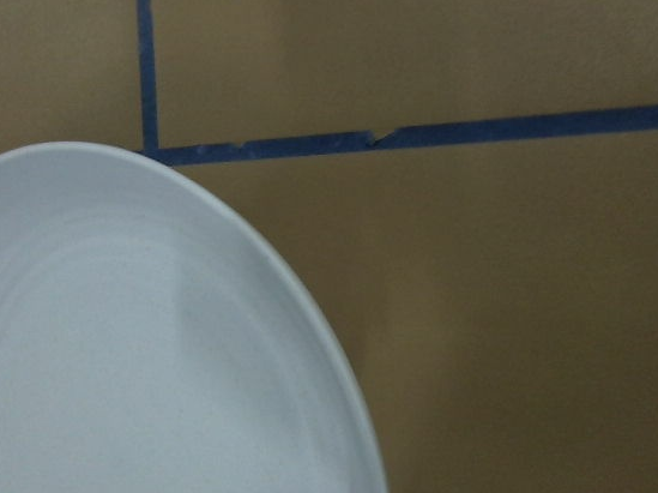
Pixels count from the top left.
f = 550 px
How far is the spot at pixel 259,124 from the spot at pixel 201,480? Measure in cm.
17.7
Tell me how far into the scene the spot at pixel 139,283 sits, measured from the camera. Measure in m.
0.188
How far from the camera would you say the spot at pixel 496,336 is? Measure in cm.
25.0
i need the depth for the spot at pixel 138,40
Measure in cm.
31.5
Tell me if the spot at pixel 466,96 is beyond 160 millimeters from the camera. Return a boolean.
True
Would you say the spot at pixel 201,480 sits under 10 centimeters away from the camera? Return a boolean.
False
